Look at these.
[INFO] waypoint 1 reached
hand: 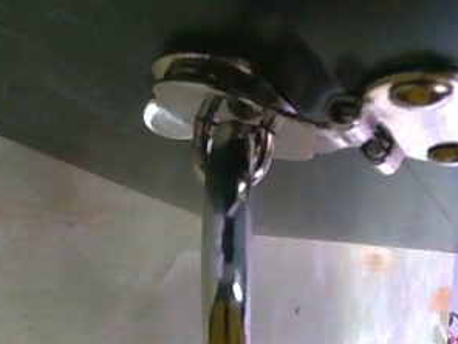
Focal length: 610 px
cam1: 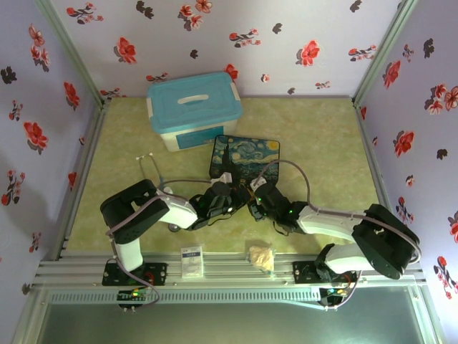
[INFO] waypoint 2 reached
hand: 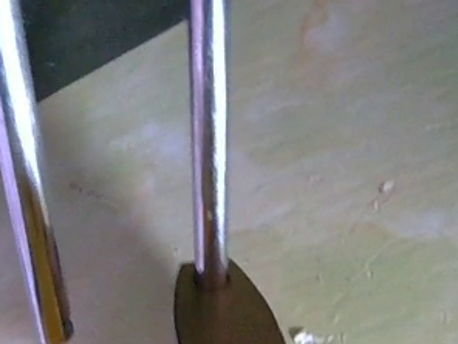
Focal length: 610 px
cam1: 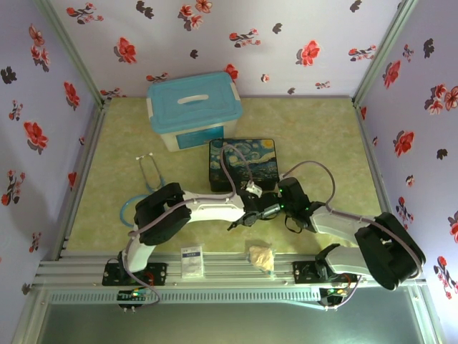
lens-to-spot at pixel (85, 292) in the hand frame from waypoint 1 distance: 13 cm
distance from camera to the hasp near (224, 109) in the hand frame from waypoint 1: 7 cm
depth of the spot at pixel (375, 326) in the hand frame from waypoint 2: 9 cm
